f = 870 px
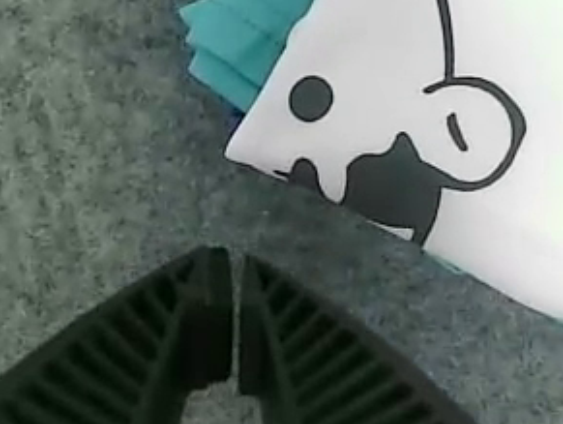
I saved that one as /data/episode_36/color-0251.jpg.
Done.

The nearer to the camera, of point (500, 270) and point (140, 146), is point (500, 270).
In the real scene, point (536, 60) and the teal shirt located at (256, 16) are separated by 6.8 cm, point to point.
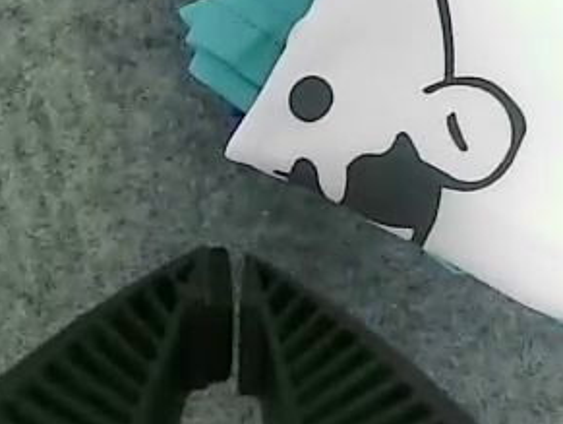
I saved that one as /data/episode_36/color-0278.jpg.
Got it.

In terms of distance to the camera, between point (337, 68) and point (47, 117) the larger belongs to point (47, 117).
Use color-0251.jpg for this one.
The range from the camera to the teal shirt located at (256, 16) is 21.2 cm.
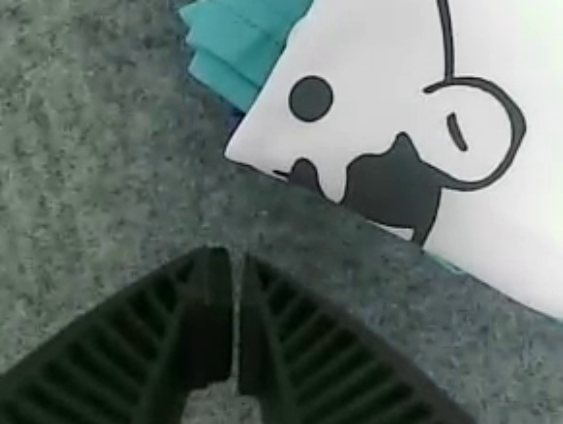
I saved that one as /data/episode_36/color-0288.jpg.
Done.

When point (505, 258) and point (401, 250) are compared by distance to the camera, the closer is point (505, 258).
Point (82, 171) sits 24.5 cm from the camera.
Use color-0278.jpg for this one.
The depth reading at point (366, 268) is 25.9 cm.
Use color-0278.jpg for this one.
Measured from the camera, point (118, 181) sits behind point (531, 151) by 5.3 cm.
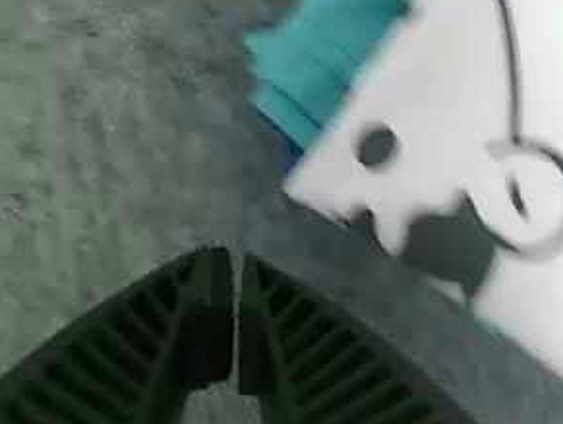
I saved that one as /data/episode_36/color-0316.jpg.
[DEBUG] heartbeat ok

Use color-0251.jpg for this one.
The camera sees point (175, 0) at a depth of 25.0 cm.
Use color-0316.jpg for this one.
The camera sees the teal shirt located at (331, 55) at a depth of 21.5 cm.
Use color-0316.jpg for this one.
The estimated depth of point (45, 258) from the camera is 24.2 cm.
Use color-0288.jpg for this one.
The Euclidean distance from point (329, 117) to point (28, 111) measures 9.4 cm.
